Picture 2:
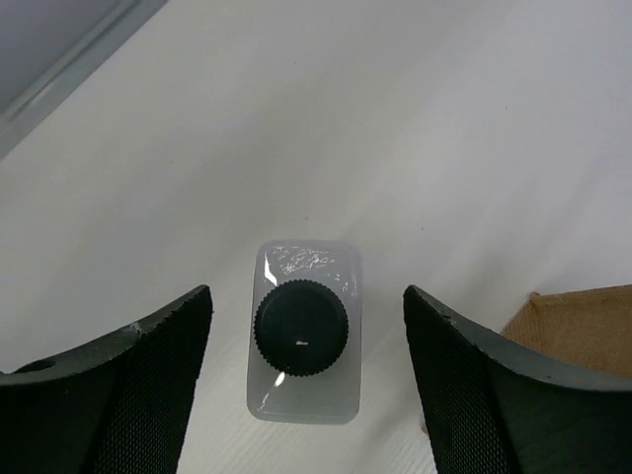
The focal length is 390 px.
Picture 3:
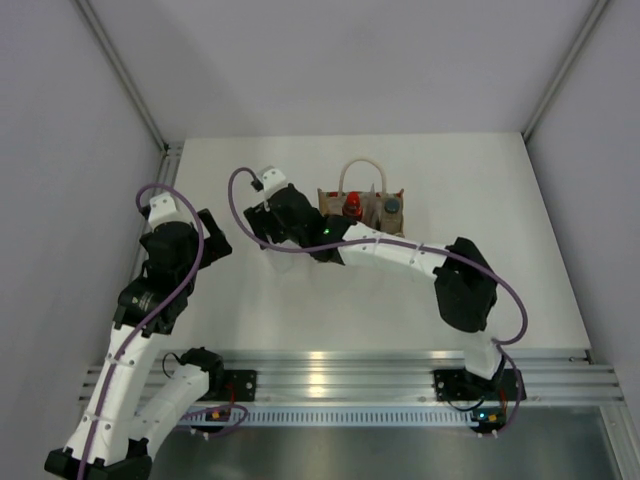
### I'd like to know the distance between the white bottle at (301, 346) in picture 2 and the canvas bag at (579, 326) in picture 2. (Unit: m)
0.184 metres

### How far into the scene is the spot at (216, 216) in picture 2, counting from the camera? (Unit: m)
0.332 metres

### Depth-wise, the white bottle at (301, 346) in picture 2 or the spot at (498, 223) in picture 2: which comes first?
the white bottle at (301, 346) in picture 2

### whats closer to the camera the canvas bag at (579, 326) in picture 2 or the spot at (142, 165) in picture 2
the canvas bag at (579, 326) in picture 2

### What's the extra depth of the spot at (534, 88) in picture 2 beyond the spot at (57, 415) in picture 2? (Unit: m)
0.281 metres

